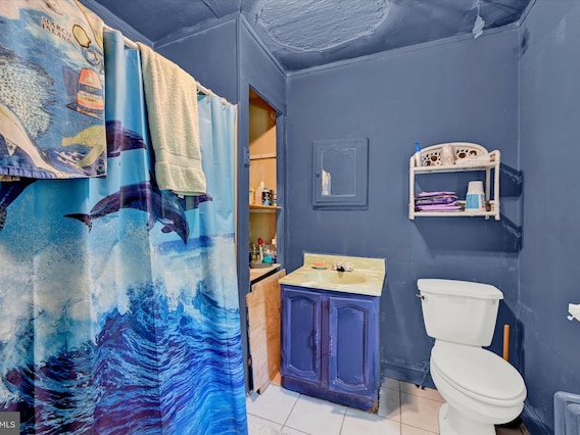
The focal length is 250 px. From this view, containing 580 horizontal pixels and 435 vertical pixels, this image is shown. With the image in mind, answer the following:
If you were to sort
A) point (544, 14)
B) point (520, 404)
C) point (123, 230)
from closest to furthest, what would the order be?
point (123, 230) < point (520, 404) < point (544, 14)

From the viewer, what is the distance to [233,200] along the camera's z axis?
1.47m

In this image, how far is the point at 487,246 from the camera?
1.87m

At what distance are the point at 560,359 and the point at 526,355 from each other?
377 millimetres

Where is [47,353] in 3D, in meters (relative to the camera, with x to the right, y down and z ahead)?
(-0.74, 0.41, 0.72)

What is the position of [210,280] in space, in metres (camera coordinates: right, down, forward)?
(-0.42, 0.33, 1.30)

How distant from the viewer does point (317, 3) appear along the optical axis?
1.53 meters

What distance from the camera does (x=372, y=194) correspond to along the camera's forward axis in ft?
6.93

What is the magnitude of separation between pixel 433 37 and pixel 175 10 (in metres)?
1.79

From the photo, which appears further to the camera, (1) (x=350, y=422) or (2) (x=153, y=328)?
(1) (x=350, y=422)

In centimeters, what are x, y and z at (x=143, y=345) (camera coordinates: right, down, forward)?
(-59, 52, 98)

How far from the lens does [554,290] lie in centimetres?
141

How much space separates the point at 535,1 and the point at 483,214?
1274mm

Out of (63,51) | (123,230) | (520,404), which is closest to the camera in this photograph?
(63,51)

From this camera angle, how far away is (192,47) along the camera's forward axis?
172cm

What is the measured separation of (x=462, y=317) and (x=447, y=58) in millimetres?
1821

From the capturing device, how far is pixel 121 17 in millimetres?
1567

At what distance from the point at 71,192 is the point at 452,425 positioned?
2.15 m

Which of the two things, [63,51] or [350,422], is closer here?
[63,51]

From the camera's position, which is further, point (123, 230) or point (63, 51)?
point (123, 230)

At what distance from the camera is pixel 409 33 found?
184 centimetres

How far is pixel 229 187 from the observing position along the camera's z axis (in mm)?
1433

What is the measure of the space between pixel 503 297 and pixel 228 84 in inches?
92.7
